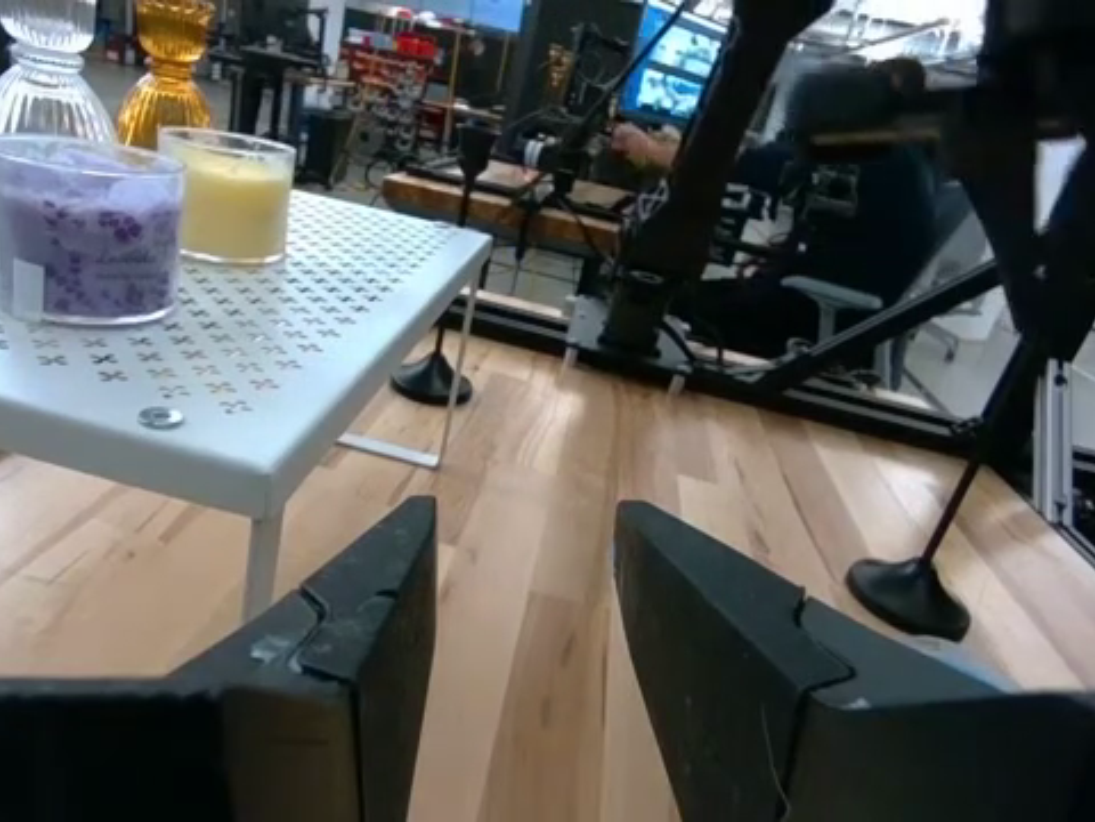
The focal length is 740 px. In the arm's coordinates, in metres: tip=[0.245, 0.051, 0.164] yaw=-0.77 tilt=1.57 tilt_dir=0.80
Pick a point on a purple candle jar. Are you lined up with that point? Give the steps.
Purple candle jar: pixel (83, 197)
Where the gripper would land if lowered vertically: below the picture
Offset right in the picture ≈ -0.125 m
Offset up in the picture ≈ 0.116 m
Picture right, in the arm's axes = (cos(yaw), sin(yaw)) = (cos(-0.77), sin(-0.77)) = (0.718, -0.696)
Picture up, in the arm's axes = (-sin(yaw), cos(yaw)) = (0.696, 0.718)
Move = offset right × picture right + offset up × picture up = -0.125 × (0.718, -0.696) + 0.116 × (0.696, 0.718) = (-0.009, 0.170) m
New position = tip + move = (0.245, 0.051) + (-0.009, 0.170) = (0.236, 0.221) m
Distance to move = √((-0.009)² + 0.170²) = 0.170 m
Lined up (within 0.02 m)? 0.170 ≥ 0.02, so no
